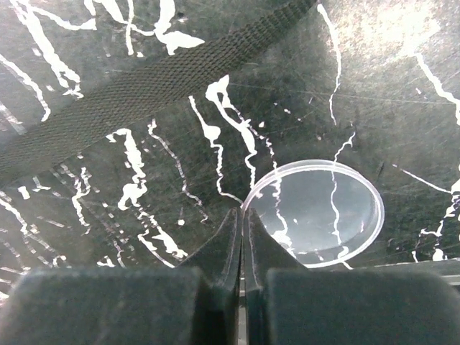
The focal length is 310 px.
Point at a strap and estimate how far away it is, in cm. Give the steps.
Pixel: (160, 83)
Opposite edges: (115, 79), (137, 120)
Apparent size = √((137 - 115)² + (120 - 79)²) = 47 px
Actual size ≈ 1.8 cm
Depth = focal length × actual size / apparent size = 310 × 1.8 / 47 = 11.9 cm
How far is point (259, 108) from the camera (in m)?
0.12
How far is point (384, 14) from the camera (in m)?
0.10
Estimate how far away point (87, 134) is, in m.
0.14
